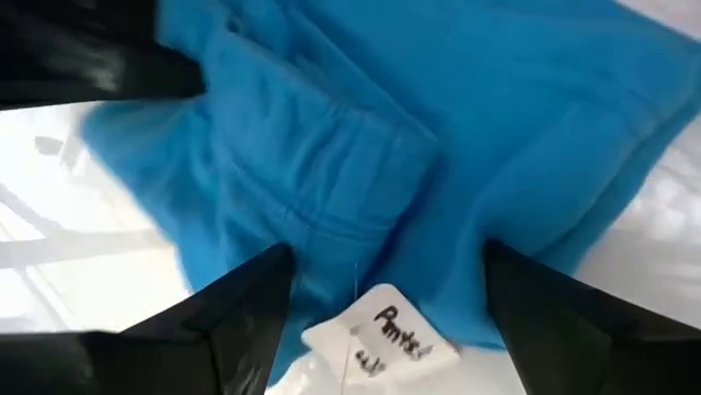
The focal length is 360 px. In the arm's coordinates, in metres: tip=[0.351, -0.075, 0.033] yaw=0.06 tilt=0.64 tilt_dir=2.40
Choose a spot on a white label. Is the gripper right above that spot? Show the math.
White label: pixel (377, 336)
Going straight down, the gripper lands at: (401, 256)
Offset right in the picture ~ -0.007 m
Offset up in the picture ~ -0.026 m
Picture right, in the arm's axes = (cos(yaw), sin(yaw)) = (cos(0.06), sin(0.06)) = (0.998, 0.060)
Picture up, in the arm's axes = (-sin(yaw), cos(yaw)) = (-0.060, 0.998)
Move = offset right * picture right + offset up * picture up = -0.007 * (0.998, 0.060) + (-0.026) * (-0.060, 0.998) = (-0.005, -0.026) m
New position = tip + move = (0.351, -0.075) + (-0.005, -0.026) = (0.346, -0.101) m
Length of the move = sqrt((-0.005)**2 + (-0.026)**2) = 0.026 m
Lined up (within 0.02 m)? 0.026 >= 0.02, so no
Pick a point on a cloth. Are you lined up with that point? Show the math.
Cloth: pixel (439, 131)
Going straight down, the gripper lands at: (401, 256)
Offset right in the picture ~ 0.014 m
Offset up in the picture ~ 0.042 m
Picture right, in the arm's axes = (cos(yaw), sin(yaw)) = (cos(0.06), sin(0.06)) = (0.998, 0.060)
Picture up, in the arm's axes = (-sin(yaw), cos(yaw)) = (-0.060, 0.998)
Move = offset right * picture right + offset up * picture up = 0.014 * (0.998, 0.060) + 0.042 * (-0.060, 0.998) = (0.011, 0.043) m
New position = tip + move = (0.351, -0.075) + (0.011, 0.043) = (0.362, -0.032) m
Length of the move = sqrt(0.011**2 + 0.043**2) = 0.044 m
Lined up (within 0.02 m)? 0.044 >= 0.02, so no
